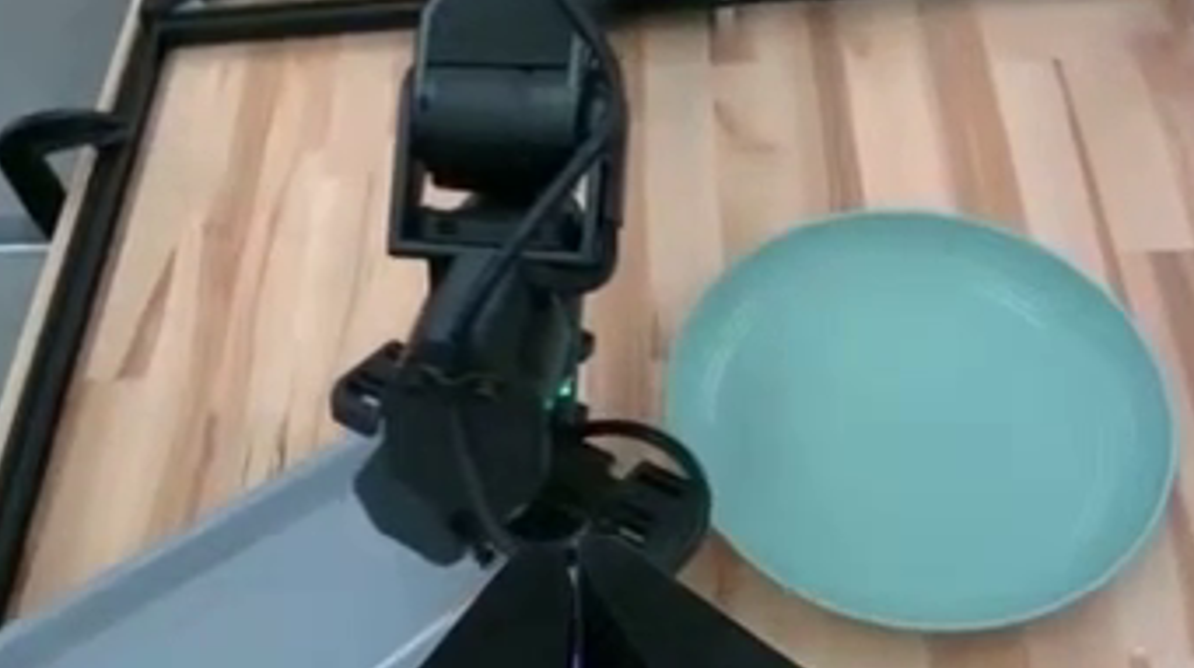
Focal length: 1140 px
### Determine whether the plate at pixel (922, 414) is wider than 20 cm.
yes

